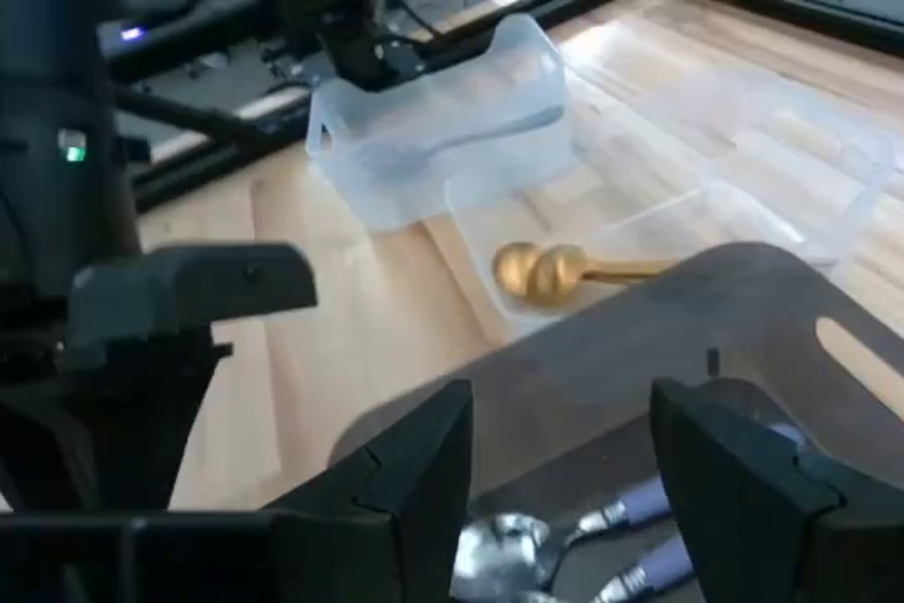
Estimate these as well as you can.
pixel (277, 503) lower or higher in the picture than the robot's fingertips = lower
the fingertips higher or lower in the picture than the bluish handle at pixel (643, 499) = higher
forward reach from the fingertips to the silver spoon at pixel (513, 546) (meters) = 0.086
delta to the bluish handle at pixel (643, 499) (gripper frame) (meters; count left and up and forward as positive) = -0.043, -0.105, +0.093
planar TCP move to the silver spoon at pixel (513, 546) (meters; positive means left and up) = +0.013, -0.124
